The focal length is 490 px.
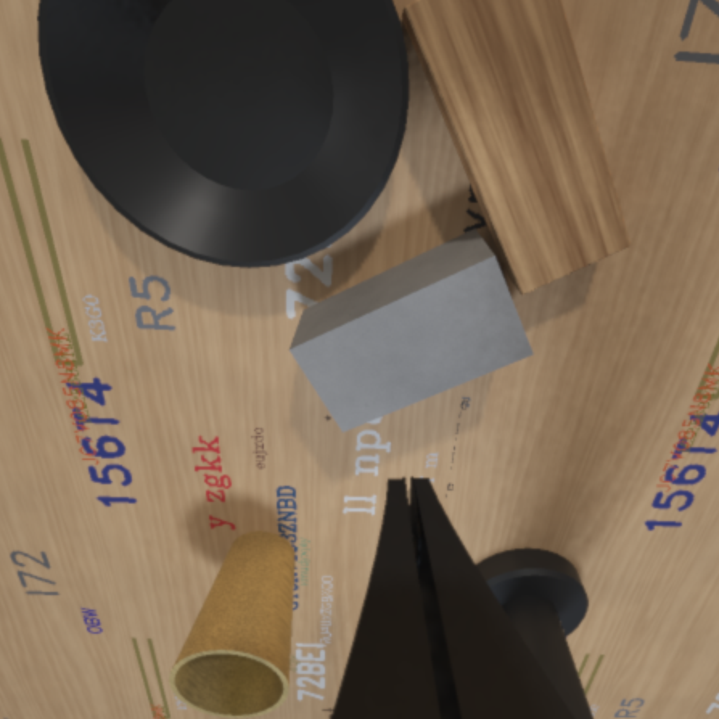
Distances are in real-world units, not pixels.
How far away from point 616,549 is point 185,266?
340 mm

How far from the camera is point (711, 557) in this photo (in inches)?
13.59

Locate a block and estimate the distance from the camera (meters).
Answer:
(410, 332), 0.217 meters

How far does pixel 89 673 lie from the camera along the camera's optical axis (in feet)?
1.42

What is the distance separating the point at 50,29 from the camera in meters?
0.19

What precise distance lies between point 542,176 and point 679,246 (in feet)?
0.31

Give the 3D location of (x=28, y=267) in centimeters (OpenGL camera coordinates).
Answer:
(-17.0, 4.8, -26.0)

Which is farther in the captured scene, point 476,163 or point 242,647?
point 242,647

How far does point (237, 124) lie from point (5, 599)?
1.297 ft

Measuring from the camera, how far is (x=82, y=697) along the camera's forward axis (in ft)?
1.48

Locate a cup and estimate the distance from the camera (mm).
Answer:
(242,628), 277 mm

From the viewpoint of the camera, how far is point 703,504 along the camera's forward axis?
0.32 metres

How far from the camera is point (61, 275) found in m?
0.26

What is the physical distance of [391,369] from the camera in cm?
22.7

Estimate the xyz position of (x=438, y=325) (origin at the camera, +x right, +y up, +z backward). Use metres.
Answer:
(0.035, 0.015, -0.215)

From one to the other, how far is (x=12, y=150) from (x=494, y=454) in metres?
0.30

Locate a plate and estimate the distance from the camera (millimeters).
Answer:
(224, 71), 209 millimeters

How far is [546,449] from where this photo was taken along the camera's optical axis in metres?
0.30
